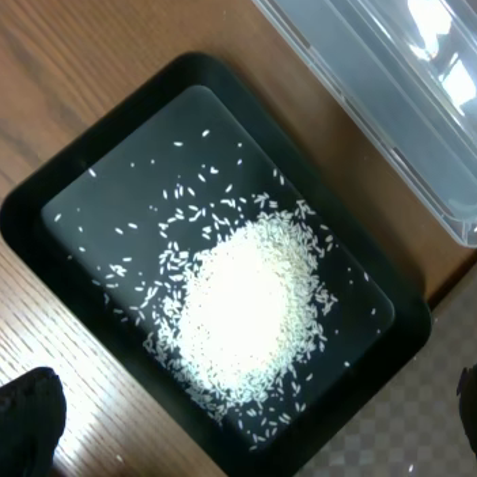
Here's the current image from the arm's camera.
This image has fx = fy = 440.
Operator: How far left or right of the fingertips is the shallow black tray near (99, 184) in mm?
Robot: Left 117 mm
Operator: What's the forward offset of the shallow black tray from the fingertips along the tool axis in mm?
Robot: 238 mm
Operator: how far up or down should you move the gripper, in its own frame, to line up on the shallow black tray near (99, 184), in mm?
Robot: Down 38 mm
